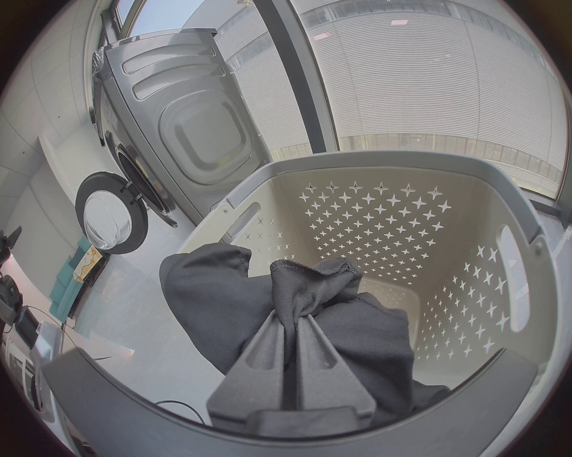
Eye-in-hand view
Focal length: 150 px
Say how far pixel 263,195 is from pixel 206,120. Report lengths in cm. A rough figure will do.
30

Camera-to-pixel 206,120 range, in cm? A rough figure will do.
35

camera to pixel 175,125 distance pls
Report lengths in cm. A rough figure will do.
28

